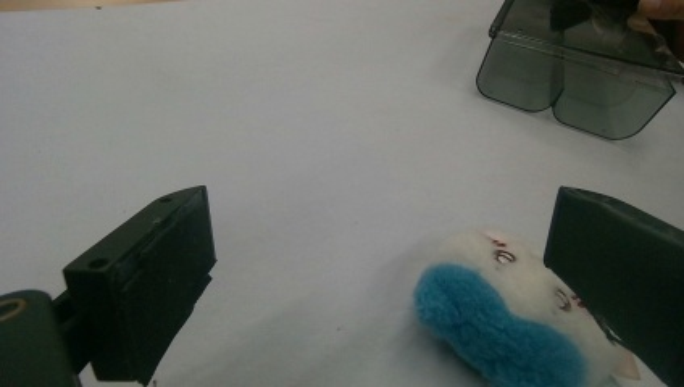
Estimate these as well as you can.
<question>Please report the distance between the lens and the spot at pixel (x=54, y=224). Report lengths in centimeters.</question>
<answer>13.9 cm</answer>
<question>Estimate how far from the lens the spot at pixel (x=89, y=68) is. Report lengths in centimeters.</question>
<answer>23.0 cm</answer>
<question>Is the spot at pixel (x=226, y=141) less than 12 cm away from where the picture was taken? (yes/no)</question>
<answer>no</answer>
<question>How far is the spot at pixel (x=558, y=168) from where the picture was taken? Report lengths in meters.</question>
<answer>0.224 m</answer>
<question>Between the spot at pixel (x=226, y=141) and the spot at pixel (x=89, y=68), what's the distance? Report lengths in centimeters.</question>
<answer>12.1 cm</answer>
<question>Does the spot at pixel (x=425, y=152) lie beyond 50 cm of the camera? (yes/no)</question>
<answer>no</answer>
